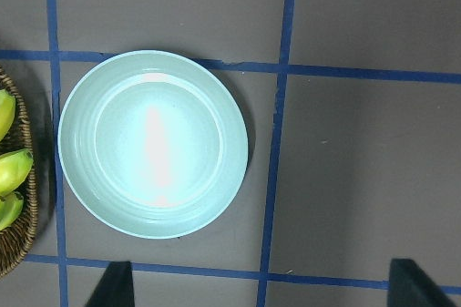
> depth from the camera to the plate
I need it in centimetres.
45.0 centimeters
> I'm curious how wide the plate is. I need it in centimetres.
19.4 centimeters
